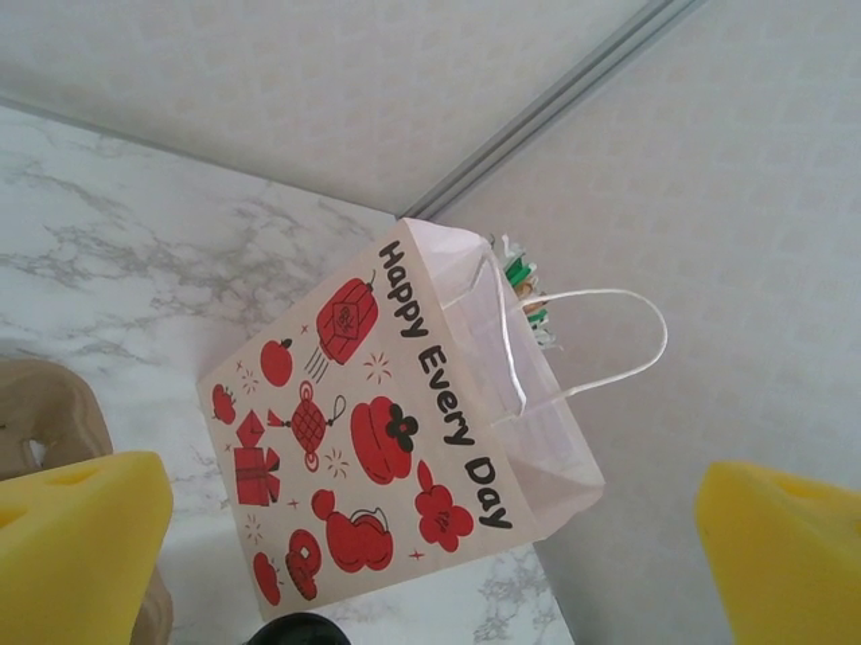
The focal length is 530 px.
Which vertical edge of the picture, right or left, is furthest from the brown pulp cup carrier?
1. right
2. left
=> 1
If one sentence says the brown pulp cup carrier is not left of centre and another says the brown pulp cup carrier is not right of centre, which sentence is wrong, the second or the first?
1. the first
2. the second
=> 1
